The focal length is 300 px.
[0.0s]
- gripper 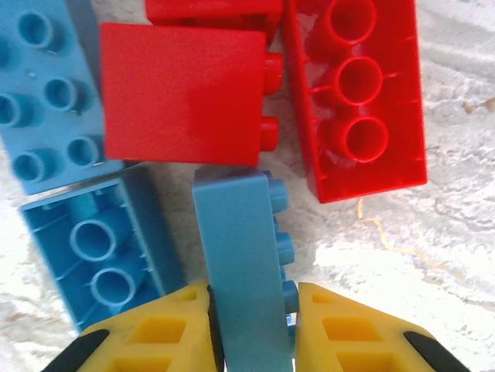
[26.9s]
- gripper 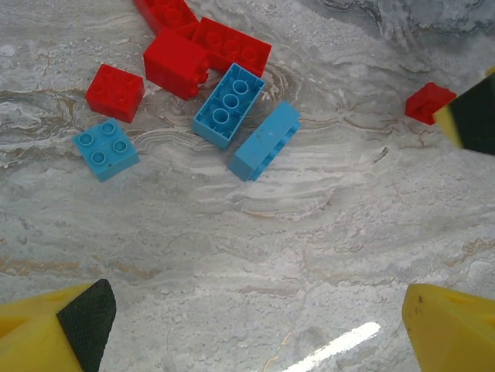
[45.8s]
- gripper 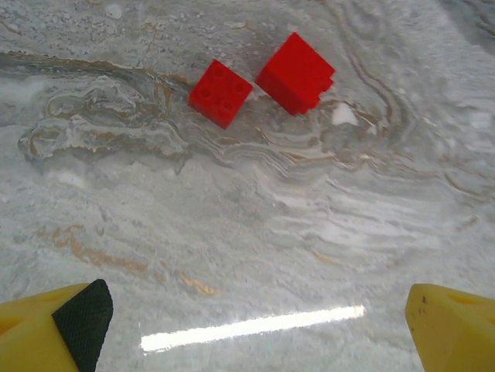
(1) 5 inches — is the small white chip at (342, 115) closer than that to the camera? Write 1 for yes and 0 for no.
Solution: 0
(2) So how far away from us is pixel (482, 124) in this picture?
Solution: approx. 10.5 inches
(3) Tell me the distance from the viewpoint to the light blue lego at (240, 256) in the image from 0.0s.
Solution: approx. 3.1 inches
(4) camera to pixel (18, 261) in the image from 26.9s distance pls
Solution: approx. 7.7 inches
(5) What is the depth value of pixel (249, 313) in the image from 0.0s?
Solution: approx. 3.2 inches
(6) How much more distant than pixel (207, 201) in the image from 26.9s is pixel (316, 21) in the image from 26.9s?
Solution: approx. 3.1 inches
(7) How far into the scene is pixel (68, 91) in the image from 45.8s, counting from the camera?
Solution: approx. 7.7 inches
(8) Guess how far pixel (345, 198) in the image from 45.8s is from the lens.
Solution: approx. 9.4 inches
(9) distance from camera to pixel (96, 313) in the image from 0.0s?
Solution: approx. 4.0 inches
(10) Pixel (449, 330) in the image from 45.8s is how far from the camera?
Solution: approx. 2.9 inches
